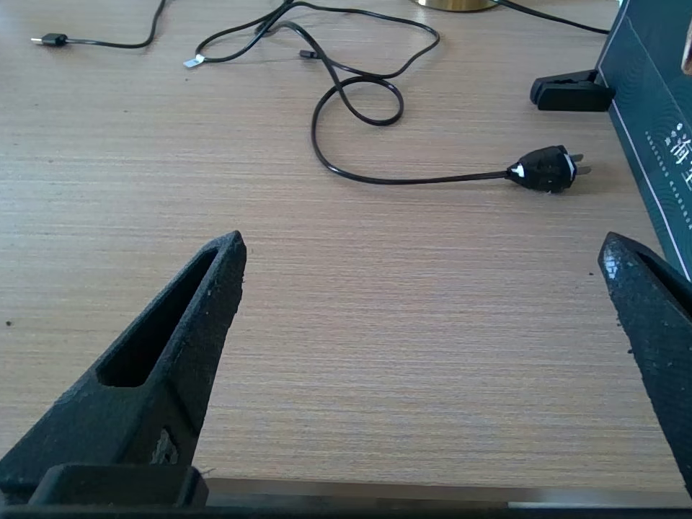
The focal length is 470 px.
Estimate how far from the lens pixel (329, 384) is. The camera is 257 millimetres from pixel (329, 384).
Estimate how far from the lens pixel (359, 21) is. The camera is 466 millimetres from pixel (359, 21).
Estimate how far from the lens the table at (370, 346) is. The camera is 269 millimetres from the table at (370, 346).
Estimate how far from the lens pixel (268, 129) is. The camera is 378 millimetres from pixel (268, 129).
